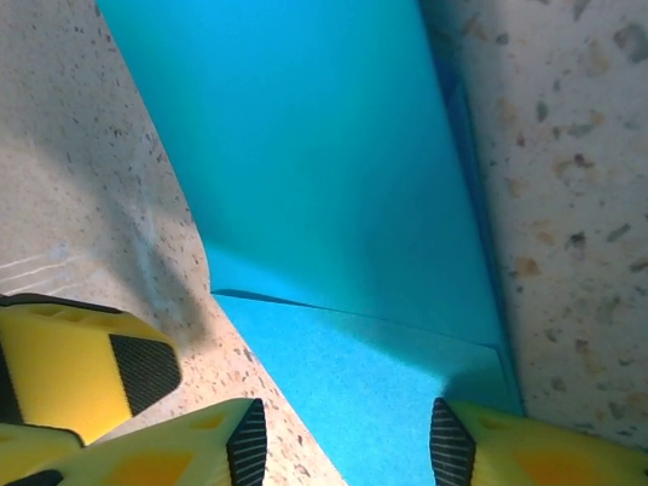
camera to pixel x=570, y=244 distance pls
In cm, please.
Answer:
The estimated depth of pixel x=570, y=244 from the camera is 6.5 cm.
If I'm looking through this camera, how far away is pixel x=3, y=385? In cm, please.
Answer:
From the viewpoint of this photo, pixel x=3, y=385 is 15.9 cm away.
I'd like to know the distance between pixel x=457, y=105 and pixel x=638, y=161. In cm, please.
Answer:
Measured point to point, pixel x=457, y=105 and pixel x=638, y=161 are 2.6 cm apart.
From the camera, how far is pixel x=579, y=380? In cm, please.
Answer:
Seen from the camera, pixel x=579, y=380 lies at a depth of 6.9 cm.
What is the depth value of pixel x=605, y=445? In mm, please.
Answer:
Along the camera's viewing axis, pixel x=605, y=445 is 67 mm out.
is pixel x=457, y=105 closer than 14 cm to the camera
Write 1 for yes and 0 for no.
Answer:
1
